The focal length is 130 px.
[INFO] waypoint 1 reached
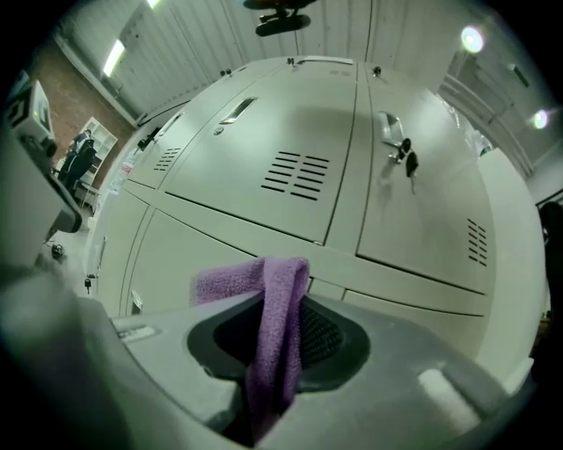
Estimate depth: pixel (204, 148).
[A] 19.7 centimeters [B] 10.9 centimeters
[A] 19.7 centimeters

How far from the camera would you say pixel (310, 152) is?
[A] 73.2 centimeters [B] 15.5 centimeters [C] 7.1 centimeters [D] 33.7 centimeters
[B] 15.5 centimeters

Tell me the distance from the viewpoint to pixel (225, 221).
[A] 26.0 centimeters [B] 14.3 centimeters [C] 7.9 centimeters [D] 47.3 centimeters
[B] 14.3 centimeters

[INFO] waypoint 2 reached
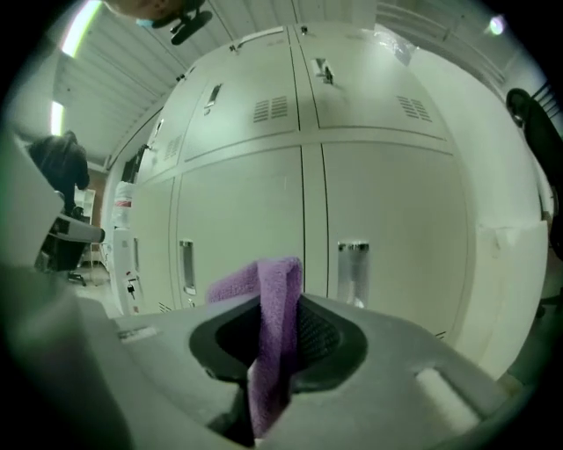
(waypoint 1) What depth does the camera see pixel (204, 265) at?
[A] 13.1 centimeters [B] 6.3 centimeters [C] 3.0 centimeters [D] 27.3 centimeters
[A] 13.1 centimeters

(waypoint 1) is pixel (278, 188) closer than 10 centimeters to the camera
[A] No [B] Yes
[A] No

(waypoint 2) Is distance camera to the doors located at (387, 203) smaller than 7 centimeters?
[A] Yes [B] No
[B] No

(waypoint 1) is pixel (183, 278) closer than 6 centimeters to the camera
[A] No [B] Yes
[A] No

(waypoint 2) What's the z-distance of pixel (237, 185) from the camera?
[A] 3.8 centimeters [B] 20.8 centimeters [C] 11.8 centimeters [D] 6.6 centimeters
[B] 20.8 centimeters

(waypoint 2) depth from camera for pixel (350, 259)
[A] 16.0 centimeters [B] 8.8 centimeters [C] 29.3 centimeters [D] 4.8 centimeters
[A] 16.0 centimeters

